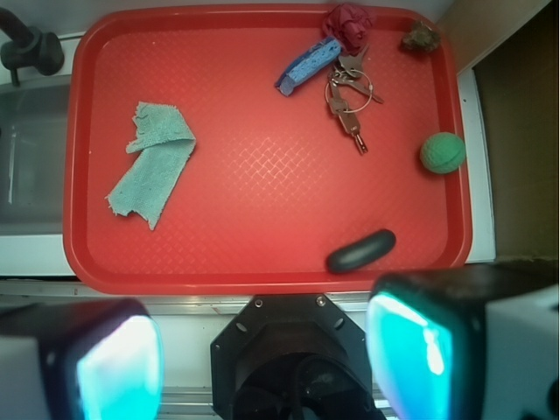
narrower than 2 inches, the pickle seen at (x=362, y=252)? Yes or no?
yes
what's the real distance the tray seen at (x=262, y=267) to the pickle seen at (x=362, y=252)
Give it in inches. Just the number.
4.0
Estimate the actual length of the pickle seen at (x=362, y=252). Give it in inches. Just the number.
3.0
